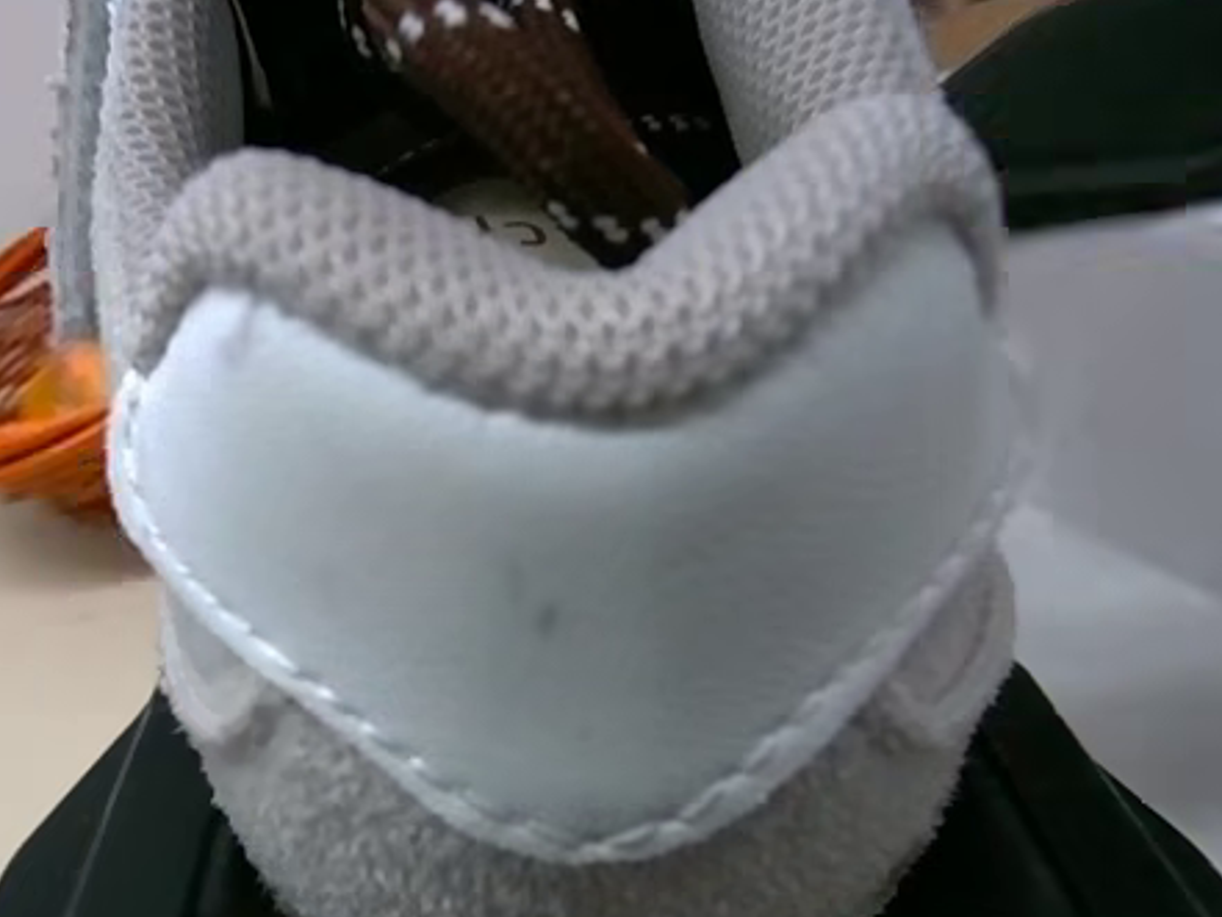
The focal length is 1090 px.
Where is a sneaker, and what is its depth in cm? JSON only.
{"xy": [566, 458], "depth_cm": 5.1}
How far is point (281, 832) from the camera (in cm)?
6.1
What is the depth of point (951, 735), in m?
0.06
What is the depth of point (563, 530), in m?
0.05
